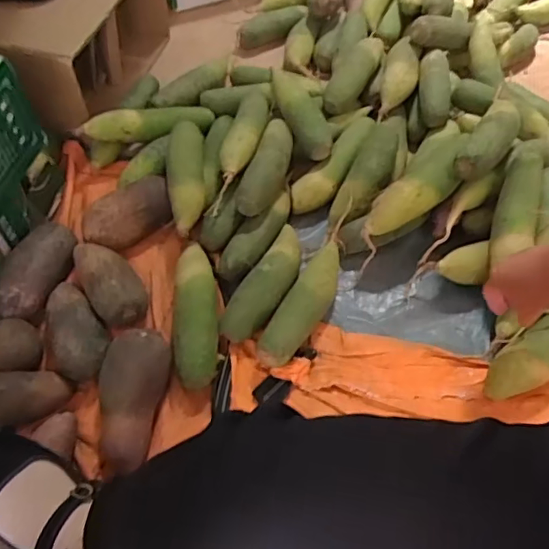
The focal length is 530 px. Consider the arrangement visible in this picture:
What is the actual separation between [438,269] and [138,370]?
0.426 metres

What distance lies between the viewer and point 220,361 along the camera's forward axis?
2.298ft

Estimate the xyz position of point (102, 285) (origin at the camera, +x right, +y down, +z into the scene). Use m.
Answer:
(-0.226, 0.015, 0.695)

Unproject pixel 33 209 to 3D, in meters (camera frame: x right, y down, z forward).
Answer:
(-0.364, -0.098, 0.798)

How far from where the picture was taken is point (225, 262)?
751mm

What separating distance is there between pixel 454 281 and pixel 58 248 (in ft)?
1.861

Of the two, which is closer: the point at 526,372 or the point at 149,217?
the point at 526,372

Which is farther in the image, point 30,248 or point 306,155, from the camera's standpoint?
point 306,155

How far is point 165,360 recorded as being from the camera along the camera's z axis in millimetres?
636

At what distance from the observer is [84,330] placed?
674 mm

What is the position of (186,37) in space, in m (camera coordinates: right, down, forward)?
(-0.196, -0.528, 1.178)

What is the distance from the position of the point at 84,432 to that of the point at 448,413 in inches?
17.85

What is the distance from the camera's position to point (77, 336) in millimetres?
664

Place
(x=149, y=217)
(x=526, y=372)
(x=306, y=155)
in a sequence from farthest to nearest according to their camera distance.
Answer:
(x=306, y=155) → (x=149, y=217) → (x=526, y=372)

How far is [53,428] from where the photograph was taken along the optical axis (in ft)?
2.015

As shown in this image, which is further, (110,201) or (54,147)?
(54,147)

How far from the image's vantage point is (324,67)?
41.75 inches

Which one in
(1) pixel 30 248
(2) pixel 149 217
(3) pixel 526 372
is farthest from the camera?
(2) pixel 149 217

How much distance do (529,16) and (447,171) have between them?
2.196ft

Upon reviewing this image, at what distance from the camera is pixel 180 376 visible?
2.167 feet

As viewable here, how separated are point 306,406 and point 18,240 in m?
0.468

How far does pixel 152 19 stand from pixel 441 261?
87.4 cm

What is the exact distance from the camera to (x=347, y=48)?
105.1cm
